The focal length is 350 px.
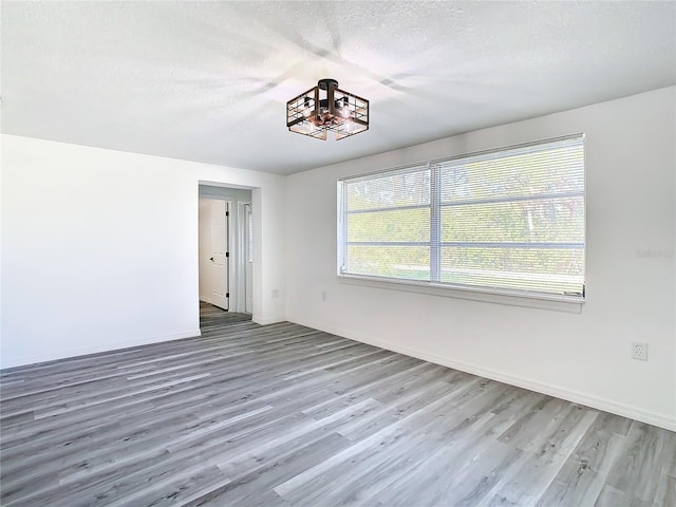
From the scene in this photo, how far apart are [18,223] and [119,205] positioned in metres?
0.94

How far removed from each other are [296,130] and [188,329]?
11.4 ft

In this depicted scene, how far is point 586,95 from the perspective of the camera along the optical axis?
2.58 meters

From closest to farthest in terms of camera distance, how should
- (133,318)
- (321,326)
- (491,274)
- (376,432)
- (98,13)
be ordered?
1. (98,13)
2. (376,432)
3. (491,274)
4. (133,318)
5. (321,326)

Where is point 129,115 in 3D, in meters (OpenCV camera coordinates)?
(-1.79, -1.18, 2.99)

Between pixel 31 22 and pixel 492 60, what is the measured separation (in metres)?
2.48

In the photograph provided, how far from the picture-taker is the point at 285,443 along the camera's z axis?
7.36 feet

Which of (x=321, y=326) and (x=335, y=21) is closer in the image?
(x=335, y=21)

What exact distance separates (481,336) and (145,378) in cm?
326

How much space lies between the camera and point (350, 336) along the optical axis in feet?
15.6

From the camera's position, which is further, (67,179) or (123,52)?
(67,179)

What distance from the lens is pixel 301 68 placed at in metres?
2.19

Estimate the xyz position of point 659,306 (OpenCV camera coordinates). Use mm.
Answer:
(2282, 378, 2471)

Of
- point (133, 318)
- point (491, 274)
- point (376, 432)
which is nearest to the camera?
point (376, 432)

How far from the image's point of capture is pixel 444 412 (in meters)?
2.66

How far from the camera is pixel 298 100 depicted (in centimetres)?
229

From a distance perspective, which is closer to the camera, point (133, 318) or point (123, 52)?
point (123, 52)

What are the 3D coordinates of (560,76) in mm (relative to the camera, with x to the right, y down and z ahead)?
(1460, -1162, 2287)

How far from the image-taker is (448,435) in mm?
2338

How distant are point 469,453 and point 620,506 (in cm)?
72

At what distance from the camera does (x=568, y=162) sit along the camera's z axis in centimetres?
290

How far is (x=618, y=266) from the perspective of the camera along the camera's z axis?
264 cm

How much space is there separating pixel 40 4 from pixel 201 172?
10.7 ft
